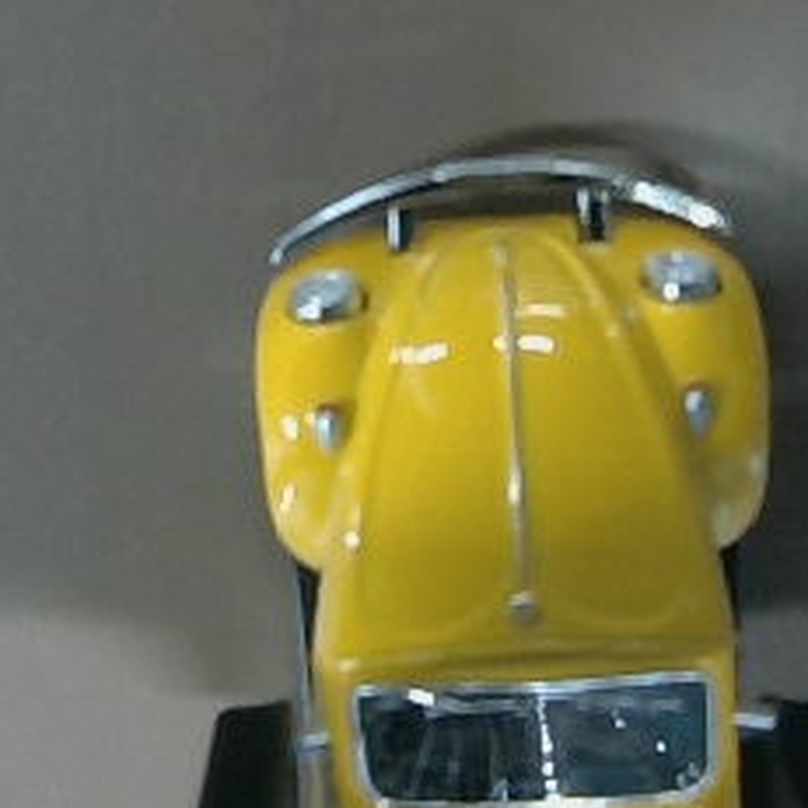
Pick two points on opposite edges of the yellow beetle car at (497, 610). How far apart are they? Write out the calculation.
Physical size ≈ 3.6 cm
Opposite edges: (306, 610), (736, 610)
Size in the image = 736 − 306 = 430 px
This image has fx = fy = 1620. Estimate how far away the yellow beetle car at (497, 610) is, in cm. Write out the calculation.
Distance from the camera = focal length × physical size / size in the image = 1620 × 3.6 / 430 = 13.6 cm
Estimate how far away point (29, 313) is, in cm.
17.0
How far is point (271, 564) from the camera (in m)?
0.176
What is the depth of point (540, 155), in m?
0.165
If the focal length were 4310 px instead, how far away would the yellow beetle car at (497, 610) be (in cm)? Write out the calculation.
Distance from the camera = focal length × physical size / size in the image = 4310 × 3.6 / 430 = 36.1 cm
